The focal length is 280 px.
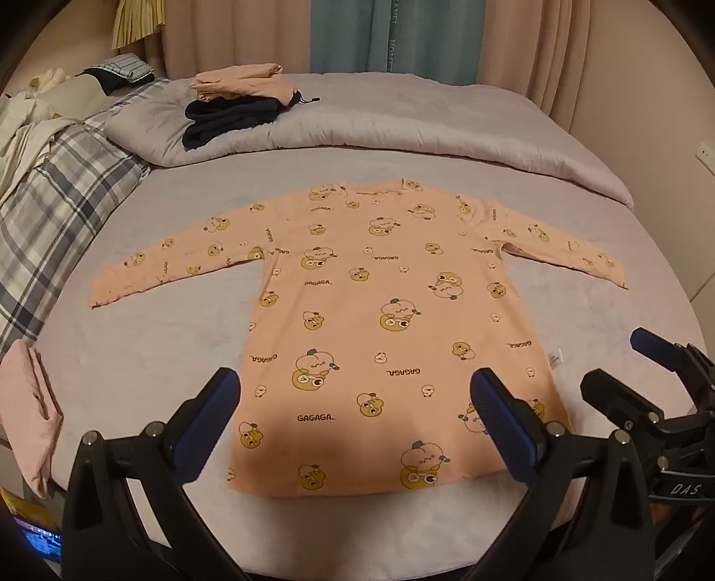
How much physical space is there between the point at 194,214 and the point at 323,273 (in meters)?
0.30

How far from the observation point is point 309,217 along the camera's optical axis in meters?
0.41

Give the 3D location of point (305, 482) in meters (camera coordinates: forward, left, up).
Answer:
(0.191, 0.044, -0.161)

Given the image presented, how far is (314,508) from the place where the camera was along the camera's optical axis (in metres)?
0.18

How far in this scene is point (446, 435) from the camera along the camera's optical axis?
0.22m

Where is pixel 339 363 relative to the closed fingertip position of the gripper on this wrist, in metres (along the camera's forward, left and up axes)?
(0.132, 0.017, -0.033)

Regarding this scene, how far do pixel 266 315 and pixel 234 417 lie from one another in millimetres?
118

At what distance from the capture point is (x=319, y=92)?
28.18 inches

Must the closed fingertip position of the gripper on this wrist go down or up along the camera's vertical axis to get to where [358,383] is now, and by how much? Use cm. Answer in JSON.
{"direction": "down", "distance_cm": 5.1}

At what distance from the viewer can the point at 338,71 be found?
933 mm

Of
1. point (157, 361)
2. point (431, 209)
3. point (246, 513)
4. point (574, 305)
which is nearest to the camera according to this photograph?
point (246, 513)

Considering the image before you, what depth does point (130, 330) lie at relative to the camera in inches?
10.76

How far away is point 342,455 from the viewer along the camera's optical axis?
8.21 inches

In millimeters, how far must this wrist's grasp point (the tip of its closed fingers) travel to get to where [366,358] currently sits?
140

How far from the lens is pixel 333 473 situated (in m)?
0.20

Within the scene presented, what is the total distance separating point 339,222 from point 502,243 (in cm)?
25.1

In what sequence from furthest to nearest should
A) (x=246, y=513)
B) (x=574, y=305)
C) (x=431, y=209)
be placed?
(x=431, y=209), (x=574, y=305), (x=246, y=513)

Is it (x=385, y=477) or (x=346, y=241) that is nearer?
(x=385, y=477)

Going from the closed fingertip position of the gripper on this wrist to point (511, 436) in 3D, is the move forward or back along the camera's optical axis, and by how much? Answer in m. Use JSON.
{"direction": "back", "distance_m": 0.057}

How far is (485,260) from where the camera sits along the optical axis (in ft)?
1.17

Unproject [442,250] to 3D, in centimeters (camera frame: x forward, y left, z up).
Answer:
(37.0, -12.0, 6.1)

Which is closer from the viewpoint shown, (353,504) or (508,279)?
(353,504)

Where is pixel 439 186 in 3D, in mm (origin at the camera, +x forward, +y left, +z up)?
(485, -158, 205)

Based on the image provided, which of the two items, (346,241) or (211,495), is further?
(346,241)

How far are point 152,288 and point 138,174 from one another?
1.504 ft

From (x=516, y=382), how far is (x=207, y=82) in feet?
2.60

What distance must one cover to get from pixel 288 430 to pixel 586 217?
2.369ft
